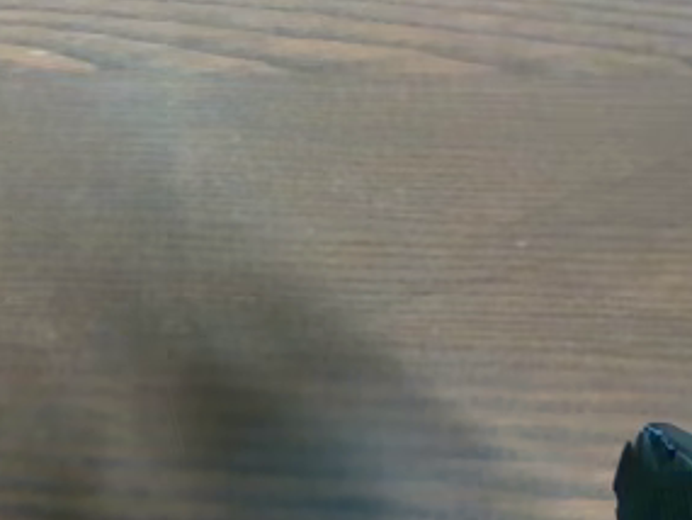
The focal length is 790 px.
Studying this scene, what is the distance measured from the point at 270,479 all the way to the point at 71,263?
0.091 metres

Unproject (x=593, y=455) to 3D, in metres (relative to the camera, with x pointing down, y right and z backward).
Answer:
(0.054, 0.068, -0.234)

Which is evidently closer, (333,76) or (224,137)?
(224,137)

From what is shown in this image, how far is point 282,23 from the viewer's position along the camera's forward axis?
1.054 feet

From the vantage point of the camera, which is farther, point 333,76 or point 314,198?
point 333,76

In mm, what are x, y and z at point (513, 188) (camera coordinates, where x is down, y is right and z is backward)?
(-26, 58, -286)

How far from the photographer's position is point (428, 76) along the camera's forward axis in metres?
0.314

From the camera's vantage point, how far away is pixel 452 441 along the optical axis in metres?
0.229

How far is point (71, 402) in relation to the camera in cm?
21.7

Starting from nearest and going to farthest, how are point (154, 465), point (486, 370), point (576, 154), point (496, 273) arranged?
point (154, 465), point (486, 370), point (496, 273), point (576, 154)

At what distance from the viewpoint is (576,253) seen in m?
0.274

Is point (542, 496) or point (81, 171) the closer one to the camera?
point (542, 496)

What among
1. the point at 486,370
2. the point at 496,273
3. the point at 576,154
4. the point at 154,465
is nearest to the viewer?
the point at 154,465

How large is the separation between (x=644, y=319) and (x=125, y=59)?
8.12 inches

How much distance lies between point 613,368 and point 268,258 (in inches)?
4.30

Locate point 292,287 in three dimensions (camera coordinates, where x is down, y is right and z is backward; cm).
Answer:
(0.8, -1.8, -25.0)

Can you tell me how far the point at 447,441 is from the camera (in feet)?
0.752

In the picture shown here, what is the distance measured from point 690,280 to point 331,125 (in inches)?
5.17

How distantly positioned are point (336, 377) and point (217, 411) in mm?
36

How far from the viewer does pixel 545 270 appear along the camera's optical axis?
26.8cm

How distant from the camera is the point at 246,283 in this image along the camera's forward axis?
248mm

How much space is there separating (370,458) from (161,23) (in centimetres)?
19.3

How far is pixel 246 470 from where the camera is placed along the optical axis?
215 mm
